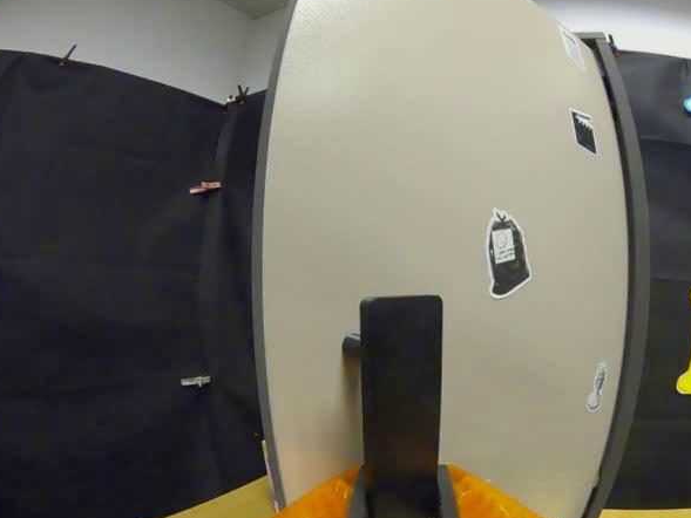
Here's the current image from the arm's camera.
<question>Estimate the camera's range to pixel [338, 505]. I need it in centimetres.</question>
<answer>About 10.1 centimetres from the camera.</answer>
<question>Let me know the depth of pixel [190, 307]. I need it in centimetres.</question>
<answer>I'd estimate 104.2 centimetres.</answer>
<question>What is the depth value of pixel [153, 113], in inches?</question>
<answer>Looks like 38.2 inches.</answer>
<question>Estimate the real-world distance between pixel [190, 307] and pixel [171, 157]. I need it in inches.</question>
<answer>The distance is about 20.0 inches.</answer>
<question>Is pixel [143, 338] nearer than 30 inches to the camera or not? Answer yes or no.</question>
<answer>No.</answer>
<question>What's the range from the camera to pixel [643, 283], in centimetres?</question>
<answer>Around 27.3 centimetres.</answer>
